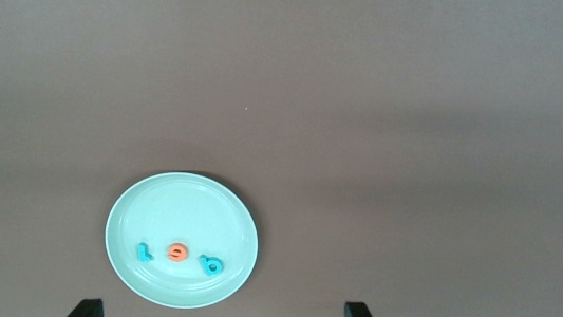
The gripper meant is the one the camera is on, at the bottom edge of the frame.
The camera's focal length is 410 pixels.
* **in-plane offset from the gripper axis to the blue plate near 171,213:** 10 centimetres to the left, 5 centimetres down
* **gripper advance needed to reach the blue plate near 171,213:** 37 centimetres
